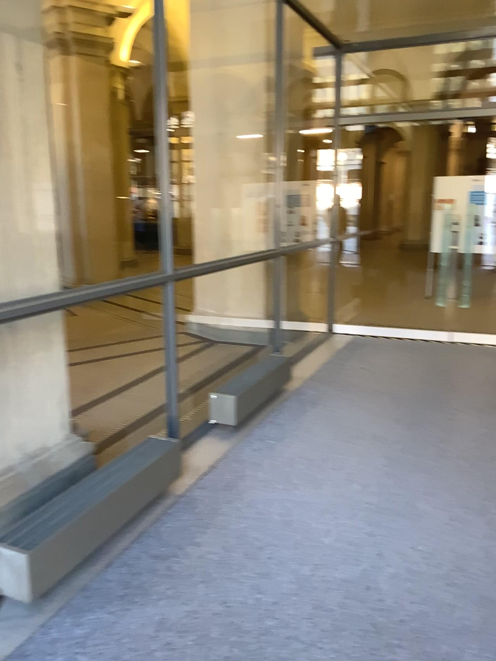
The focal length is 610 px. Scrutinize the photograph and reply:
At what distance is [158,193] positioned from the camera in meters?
3.43

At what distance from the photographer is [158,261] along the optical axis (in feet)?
11.5

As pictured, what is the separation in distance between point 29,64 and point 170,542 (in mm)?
2416

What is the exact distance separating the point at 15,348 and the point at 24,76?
1344 mm

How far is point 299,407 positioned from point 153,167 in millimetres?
2131

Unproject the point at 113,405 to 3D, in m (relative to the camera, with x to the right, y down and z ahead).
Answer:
(-1.04, 0.57, 4.64)

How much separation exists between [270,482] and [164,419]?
718mm

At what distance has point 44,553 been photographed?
2357 mm

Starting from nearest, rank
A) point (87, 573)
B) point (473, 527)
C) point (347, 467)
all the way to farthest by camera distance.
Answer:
point (87, 573)
point (473, 527)
point (347, 467)

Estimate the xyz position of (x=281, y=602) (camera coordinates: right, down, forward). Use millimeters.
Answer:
(132, 1063, 2383)

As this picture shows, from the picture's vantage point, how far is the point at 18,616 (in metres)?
2.31

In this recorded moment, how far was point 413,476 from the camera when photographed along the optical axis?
3.47m

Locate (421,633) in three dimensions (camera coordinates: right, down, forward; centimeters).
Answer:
(63, 110, 222)

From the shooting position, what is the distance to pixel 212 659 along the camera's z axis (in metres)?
2.10

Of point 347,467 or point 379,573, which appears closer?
point 379,573

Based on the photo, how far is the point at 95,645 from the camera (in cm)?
216

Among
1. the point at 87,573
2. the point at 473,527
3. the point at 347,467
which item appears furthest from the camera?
the point at 347,467

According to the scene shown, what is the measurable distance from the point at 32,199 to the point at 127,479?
1502mm

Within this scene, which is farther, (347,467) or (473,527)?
(347,467)

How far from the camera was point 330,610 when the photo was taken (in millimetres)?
2337

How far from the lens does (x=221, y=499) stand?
3207 millimetres

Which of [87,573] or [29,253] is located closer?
[87,573]

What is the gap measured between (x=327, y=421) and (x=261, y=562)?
1800 mm
